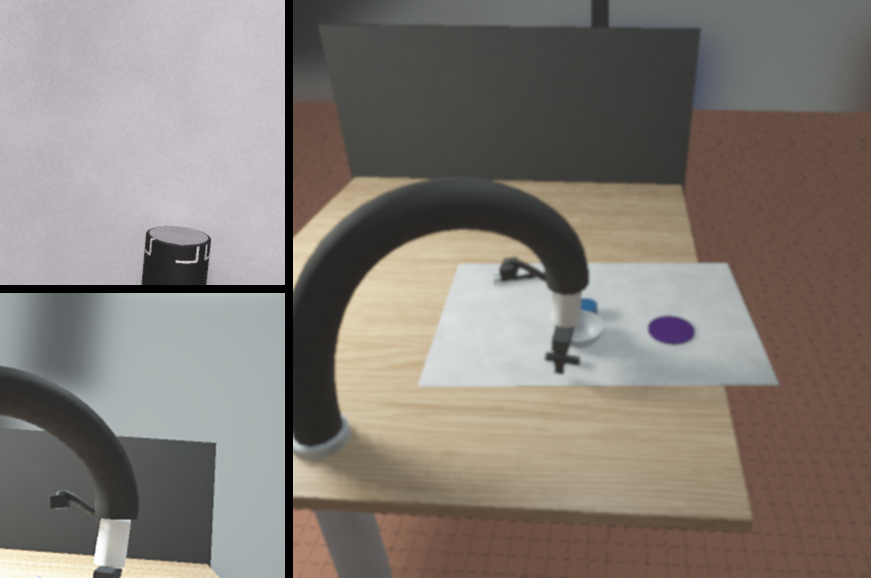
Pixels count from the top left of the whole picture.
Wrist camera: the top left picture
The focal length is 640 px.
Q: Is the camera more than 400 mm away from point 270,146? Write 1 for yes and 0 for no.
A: 0
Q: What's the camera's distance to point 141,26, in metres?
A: 0.178 m or so.
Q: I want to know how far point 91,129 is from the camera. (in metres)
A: It's 0.183 m away.
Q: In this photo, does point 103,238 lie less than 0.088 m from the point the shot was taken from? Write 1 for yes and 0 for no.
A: 0
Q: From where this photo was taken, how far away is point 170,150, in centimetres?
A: About 18.3 cm.
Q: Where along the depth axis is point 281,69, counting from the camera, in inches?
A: Approximately 7.0 in.
